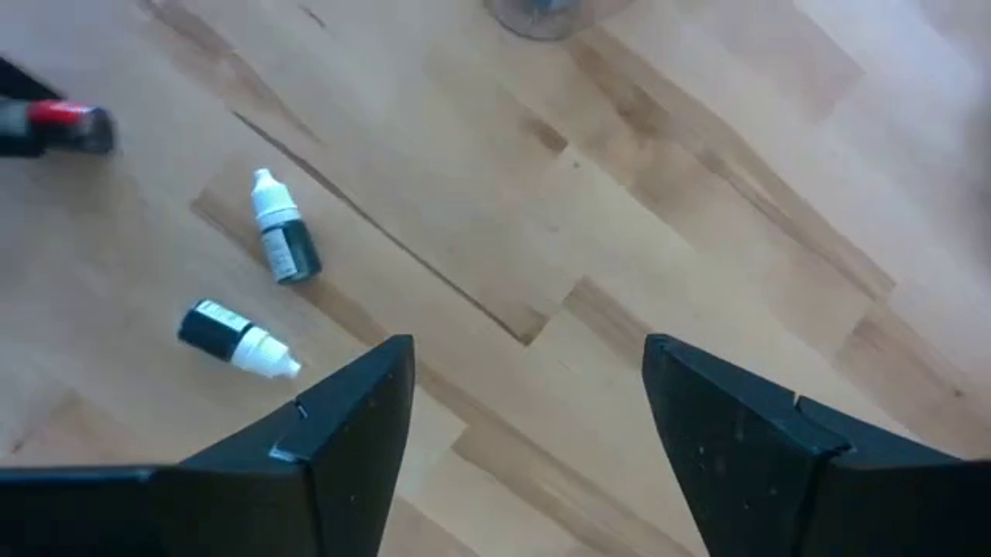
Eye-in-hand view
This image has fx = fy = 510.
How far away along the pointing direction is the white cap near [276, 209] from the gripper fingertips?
Around 10.8 centimeters.
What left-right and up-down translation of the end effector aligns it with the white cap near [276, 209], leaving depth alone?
Left by 10.0 centimeters; up by 0.9 centimeters.
